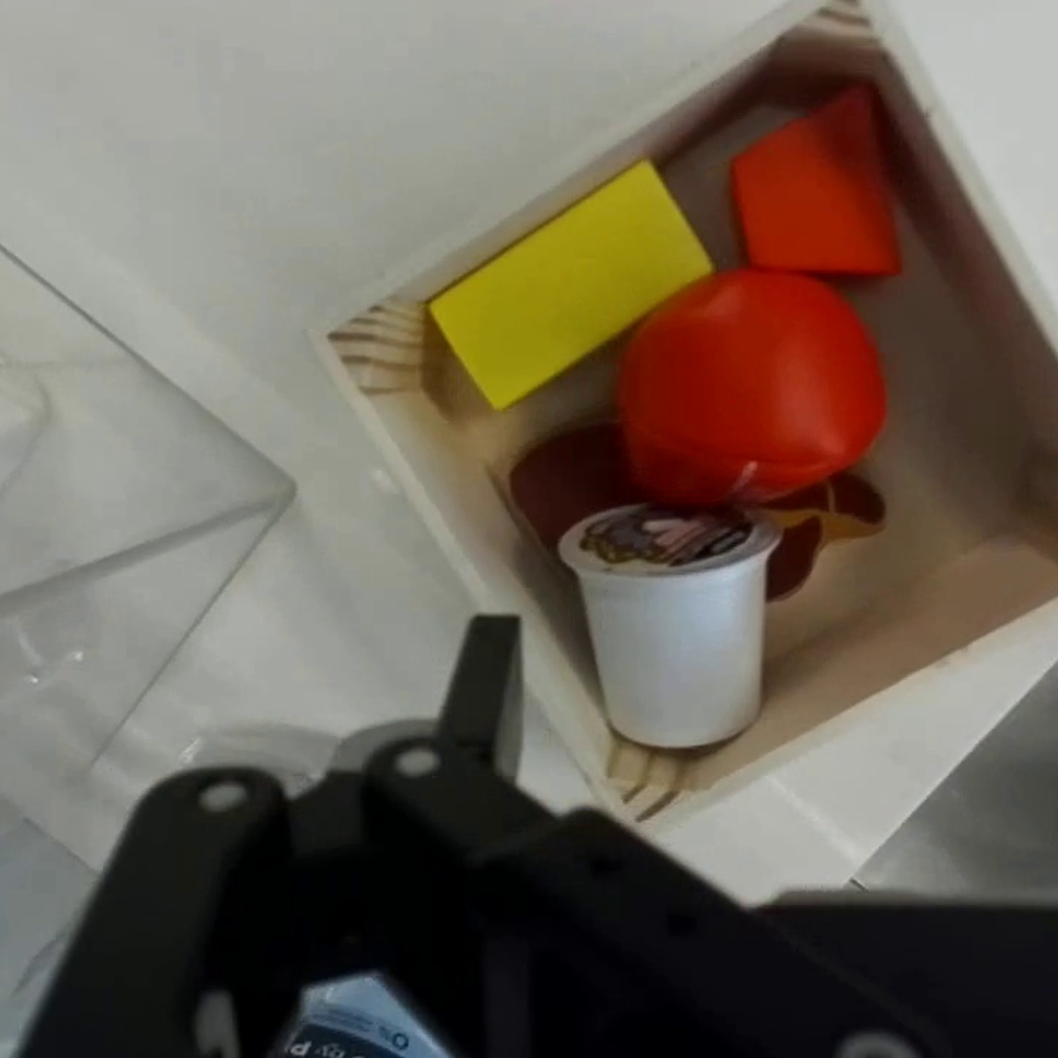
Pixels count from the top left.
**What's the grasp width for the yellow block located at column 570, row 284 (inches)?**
approx. 1.1in

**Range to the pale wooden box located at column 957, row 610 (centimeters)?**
approx. 24.4cm

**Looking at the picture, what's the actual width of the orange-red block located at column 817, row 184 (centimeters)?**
approx. 3.3cm

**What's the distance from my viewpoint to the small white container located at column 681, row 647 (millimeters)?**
approx. 230mm

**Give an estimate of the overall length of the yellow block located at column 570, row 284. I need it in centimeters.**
approx. 6.0cm

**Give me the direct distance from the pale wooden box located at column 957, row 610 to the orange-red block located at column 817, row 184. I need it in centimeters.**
approx. 9.9cm

